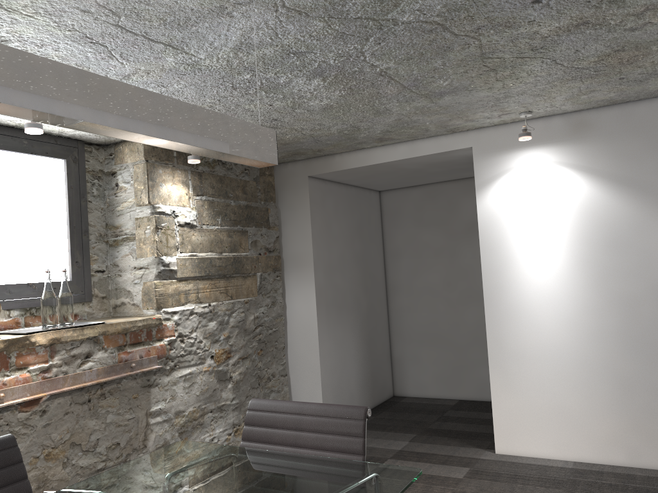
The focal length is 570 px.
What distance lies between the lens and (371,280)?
5.30 metres

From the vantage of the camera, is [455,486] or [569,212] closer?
[455,486]

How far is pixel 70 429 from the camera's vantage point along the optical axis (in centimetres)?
280

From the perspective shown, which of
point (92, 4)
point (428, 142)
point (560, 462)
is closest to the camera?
point (92, 4)

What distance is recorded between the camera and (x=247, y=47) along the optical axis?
218cm

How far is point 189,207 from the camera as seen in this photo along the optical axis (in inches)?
144

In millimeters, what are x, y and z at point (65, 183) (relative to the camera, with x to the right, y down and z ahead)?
(-1536, -365, 3318)

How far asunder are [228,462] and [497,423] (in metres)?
2.48

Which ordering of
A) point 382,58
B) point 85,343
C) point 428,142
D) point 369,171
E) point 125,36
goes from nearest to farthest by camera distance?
1. point 125,36
2. point 382,58
3. point 85,343
4. point 428,142
5. point 369,171

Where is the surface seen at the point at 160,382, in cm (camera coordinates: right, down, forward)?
(-99, 80, 333)

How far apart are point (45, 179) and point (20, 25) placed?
1.51 metres

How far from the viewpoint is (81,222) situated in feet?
11.1

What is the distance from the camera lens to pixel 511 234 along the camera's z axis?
12.1ft

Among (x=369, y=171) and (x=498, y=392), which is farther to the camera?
(x=369, y=171)

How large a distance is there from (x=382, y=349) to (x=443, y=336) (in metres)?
0.59

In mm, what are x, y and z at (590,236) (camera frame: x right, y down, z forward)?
(1588, -61, 3464)

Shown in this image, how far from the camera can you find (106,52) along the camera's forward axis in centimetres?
215

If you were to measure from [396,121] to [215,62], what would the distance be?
56.7 inches

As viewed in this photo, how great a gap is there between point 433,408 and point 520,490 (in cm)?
187

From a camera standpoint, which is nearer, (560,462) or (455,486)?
(455,486)

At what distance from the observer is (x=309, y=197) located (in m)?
4.44

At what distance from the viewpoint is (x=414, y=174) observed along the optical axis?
4.80m

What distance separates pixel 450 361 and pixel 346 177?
6.58 feet
